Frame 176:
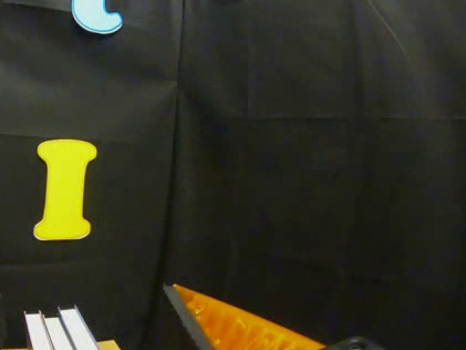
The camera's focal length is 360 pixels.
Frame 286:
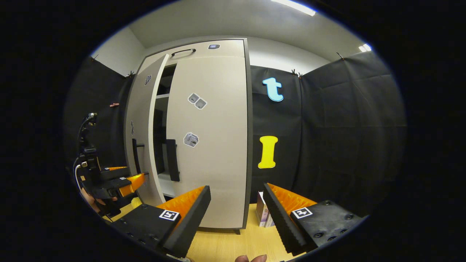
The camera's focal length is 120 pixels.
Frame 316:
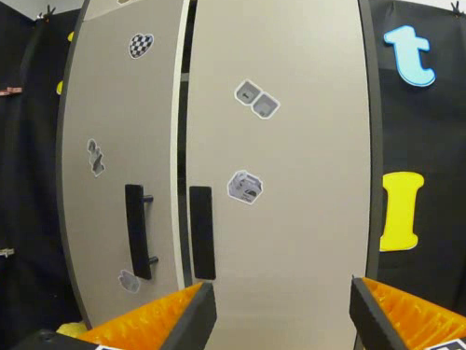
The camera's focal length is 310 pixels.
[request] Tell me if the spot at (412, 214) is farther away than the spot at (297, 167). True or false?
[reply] true
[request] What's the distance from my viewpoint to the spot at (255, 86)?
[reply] 38.1 cm
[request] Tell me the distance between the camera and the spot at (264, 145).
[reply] 37.9 cm
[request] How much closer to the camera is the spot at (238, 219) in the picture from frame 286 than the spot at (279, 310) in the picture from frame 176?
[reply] 53.4 cm
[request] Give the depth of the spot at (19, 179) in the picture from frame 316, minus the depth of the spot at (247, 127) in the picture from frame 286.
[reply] 61.6 cm
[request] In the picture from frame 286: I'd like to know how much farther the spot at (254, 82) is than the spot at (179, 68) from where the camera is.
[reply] 66.1 cm
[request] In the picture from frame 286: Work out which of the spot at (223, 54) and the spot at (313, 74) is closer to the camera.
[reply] the spot at (223, 54)
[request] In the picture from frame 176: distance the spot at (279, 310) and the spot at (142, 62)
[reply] 90.2 cm
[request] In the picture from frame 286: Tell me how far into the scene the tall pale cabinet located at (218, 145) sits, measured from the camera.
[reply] 33.3 cm
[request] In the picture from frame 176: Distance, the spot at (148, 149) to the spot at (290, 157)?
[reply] 45.7 cm
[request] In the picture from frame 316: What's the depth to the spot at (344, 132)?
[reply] 35.8 cm
